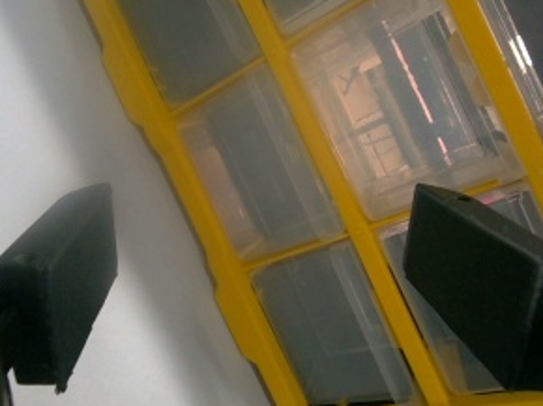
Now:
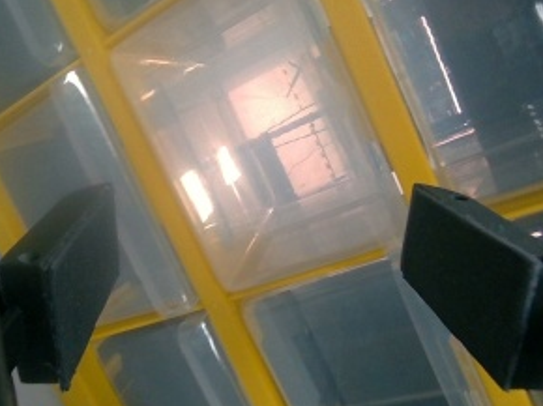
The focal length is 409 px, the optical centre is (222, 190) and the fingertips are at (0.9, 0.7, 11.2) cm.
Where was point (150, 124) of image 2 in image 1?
[316, 103]
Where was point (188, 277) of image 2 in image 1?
[338, 213]
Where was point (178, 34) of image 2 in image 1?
[341, 39]
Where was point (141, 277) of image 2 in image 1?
[308, 213]
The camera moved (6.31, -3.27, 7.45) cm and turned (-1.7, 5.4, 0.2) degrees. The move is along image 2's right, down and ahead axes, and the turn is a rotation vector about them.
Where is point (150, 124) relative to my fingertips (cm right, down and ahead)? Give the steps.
In image 1: (316, 103)
Lens distortion: small
Without the rotation = (316, 103) rotated by (1.7, -5.4, -0.2) degrees = (276, 92)
Shift in x = 276 - 150 = 126 px
Pixels from centre = 276 - 222 = 54 px
Depth = (focal length × move right - pixels from centre × move ahead) / shift = (409 × 6.31 - 54 × 7.45) / 126 = (2580.79 - 402.3) / 126 = 2178.49 / 126 = 17.3 cm
Right of the camera = (x - centre x) × depth / focal length = (150 - 222) × 17.3 / 409 = -3.0 cm
Down from the camera = (y - centre y) × depth / focal length = (124 - 190) × 17.3 / 409 = -2.8 cm
From the fingertips = (right, down, depth) - fingertips = (-3.0, -2.8, 17.3) - (0.9, 0.7, 11.2) = (-3.9, -3.5, 6.1) cm
Between the fingers? no
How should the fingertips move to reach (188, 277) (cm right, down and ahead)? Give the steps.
In image 1: (338, 213)
Lens distortion: small
Without the rotation = (338, 213) rotated by (1.7, -5.4, -0.2) degrees = (297, 200)
Shift in x = 297 - 188 = 109 px
Pixels from centre = 297 - 222 = 75 px
Depth = (focal length × move right - pixels from centre × move ahead) / shift = (409 × 6.31 - 75 × 7.45) / 109 = (2580.79 - 558.75) / 109 = 2022.04 / 109 = 18.6 cm
Right of the camera = (x - centre x) × depth / focal length = (188 - 222) × 18.6 / 409 = -1.5 cm
Down from the camera = (y - centre y) × depth / focal length = (277 - 190) × 18.6 / 409 = 4.0 cm
From the fingertips = (right, down, depth) - fingertips = (-1.5, 4.0, 18.6) - (0.9, 0.7, 11.2) = (-2.4, 3.3, 7.4) cm
Between the fingers? no
